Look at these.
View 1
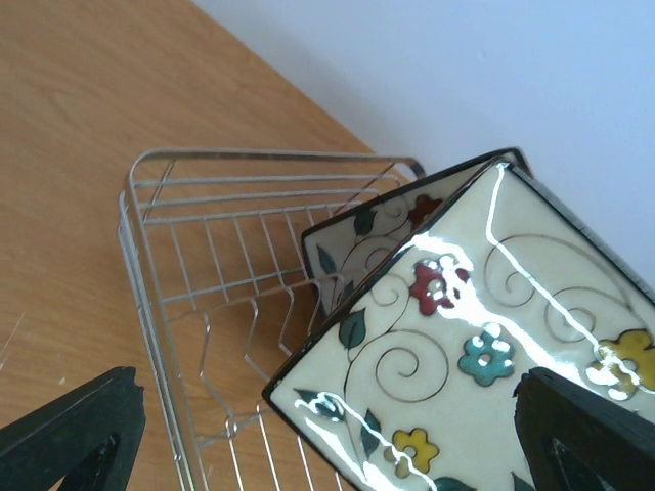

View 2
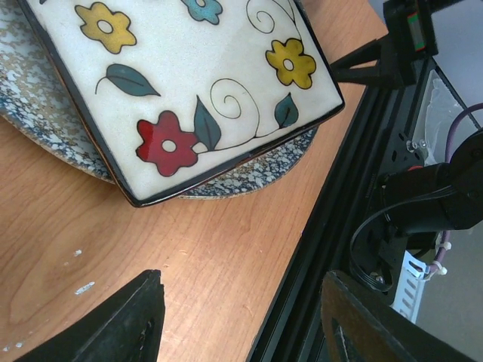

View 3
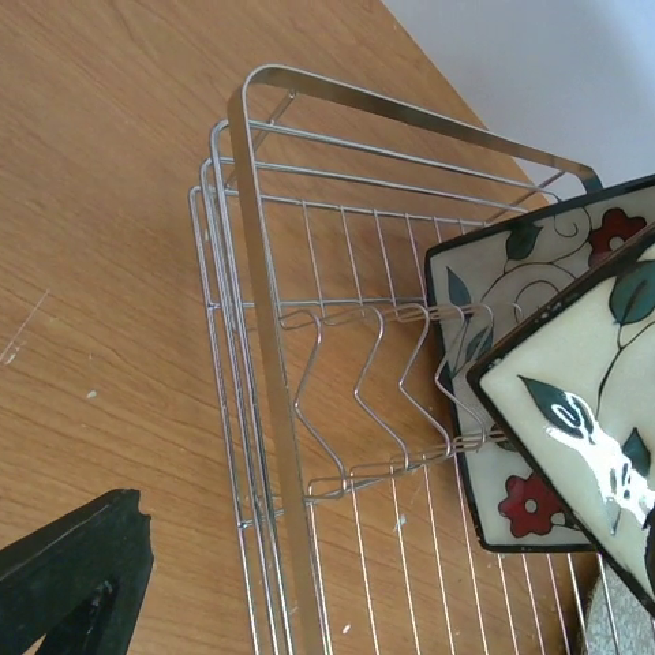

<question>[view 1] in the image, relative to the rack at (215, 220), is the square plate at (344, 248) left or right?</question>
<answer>right</answer>
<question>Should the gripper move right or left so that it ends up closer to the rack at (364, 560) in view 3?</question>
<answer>left</answer>
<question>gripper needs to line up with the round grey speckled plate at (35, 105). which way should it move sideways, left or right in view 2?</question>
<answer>left</answer>
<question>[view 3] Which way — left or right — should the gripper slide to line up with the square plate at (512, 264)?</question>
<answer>right</answer>
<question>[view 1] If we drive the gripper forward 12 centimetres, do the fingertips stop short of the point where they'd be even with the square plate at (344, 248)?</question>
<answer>yes</answer>
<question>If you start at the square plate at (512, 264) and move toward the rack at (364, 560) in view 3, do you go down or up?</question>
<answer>down</answer>
